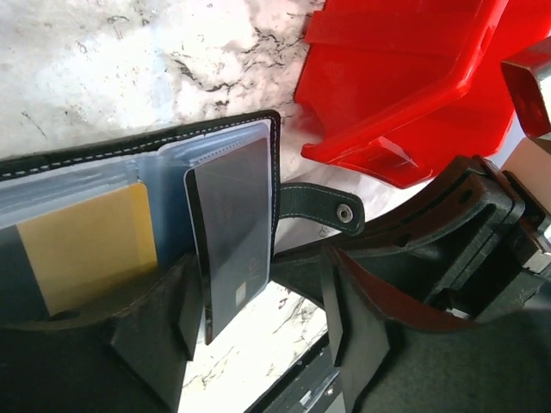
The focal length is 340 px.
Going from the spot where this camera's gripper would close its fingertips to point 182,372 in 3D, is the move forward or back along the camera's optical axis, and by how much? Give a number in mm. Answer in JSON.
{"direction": "back", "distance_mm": 37}

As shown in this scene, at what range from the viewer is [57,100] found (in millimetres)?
96

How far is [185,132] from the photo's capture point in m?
0.127

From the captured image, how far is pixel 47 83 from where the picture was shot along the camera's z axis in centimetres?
9.3

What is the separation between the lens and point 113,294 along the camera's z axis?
89mm

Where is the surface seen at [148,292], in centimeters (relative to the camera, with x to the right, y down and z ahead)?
(-3.5, 2.2, 9.0)

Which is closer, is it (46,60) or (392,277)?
(46,60)

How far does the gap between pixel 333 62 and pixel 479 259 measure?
0.354ft

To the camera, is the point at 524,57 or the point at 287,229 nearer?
the point at 524,57

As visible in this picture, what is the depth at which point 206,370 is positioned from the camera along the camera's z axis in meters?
0.198

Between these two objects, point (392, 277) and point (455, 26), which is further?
point (392, 277)

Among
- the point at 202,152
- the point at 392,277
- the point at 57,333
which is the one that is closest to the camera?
the point at 57,333

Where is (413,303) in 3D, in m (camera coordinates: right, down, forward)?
(0.034, 0.023, 0.084)

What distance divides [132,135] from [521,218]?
15.5 centimetres

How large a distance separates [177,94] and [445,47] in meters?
0.097

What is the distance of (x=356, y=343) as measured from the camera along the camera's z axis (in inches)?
3.43

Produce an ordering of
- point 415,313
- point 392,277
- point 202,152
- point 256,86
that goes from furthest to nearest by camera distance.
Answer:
1. point 392,277
2. point 256,86
3. point 202,152
4. point 415,313

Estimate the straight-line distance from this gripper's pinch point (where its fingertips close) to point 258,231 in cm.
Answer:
2.3

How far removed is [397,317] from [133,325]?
0.058 meters

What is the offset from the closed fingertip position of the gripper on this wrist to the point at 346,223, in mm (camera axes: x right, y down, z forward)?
(42, -12, 24)

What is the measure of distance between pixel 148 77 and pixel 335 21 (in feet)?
0.282

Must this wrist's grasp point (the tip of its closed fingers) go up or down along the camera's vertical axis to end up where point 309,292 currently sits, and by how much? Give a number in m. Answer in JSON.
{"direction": "down", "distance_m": 0.029}

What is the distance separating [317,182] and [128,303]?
0.150 m

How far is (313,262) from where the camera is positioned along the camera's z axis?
185 mm

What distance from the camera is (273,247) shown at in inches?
7.56

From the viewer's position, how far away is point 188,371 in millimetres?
186

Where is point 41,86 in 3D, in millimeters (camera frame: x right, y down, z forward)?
(-65, -34, 92)
